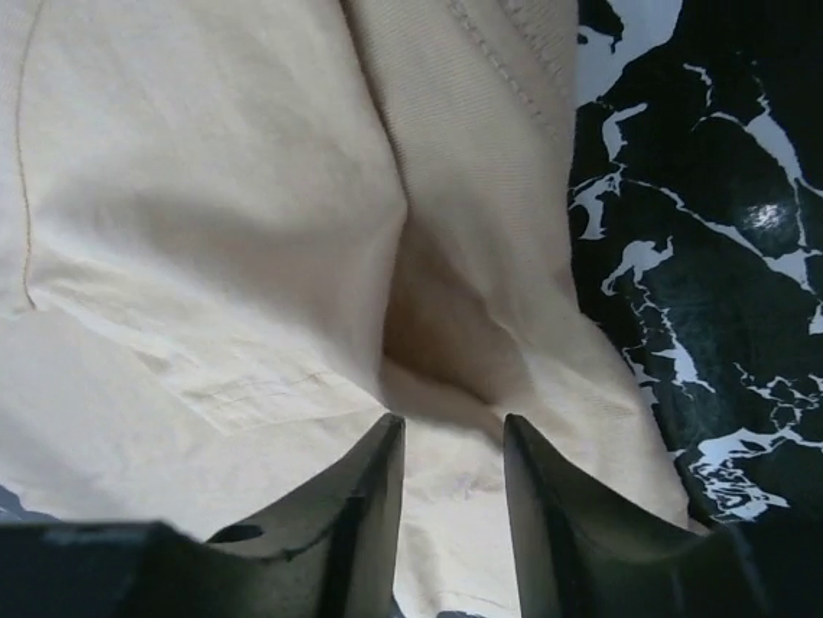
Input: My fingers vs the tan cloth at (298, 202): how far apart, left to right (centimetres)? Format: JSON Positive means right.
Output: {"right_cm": -4.2}
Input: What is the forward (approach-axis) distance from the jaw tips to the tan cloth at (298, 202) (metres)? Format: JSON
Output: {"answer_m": 0.049}
